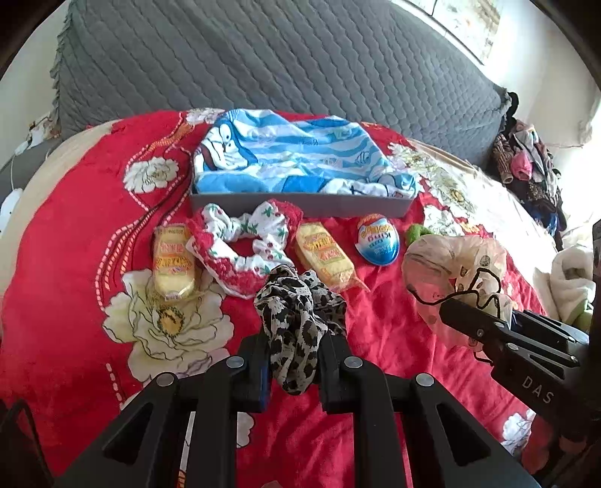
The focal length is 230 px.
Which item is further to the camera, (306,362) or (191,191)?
(191,191)

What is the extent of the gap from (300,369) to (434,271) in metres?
0.12

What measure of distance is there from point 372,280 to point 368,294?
0.02 meters

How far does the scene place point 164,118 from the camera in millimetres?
393

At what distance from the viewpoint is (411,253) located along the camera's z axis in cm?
16.6

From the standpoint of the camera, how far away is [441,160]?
0.69m

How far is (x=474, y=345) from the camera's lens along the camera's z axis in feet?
0.37

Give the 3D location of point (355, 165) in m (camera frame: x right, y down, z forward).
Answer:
(0.105, -0.166, 0.389)

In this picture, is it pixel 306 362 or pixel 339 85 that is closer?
pixel 306 362

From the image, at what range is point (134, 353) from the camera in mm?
141

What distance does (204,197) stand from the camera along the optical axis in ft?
0.76

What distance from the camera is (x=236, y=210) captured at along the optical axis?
0.840ft

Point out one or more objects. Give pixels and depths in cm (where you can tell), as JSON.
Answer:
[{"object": "blue striped cartoon cloth", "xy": [297, 154], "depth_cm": 38.2}, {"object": "leopard-print scrunchie", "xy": [297, 319], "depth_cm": 9.5}, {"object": "grey quilted cushion", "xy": [263, 60], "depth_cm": 47.5}, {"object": "red-and-white scrunchie", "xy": [244, 244], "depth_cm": 23.4}, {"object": "grey tray", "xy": [301, 205]}]

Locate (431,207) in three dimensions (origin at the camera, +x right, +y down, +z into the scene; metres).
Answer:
(0.236, -0.087, 0.353)

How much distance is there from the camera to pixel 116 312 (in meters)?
0.15

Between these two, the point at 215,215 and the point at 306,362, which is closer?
the point at 306,362

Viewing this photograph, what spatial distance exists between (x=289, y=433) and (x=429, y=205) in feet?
1.28

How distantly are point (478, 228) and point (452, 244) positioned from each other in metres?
0.32
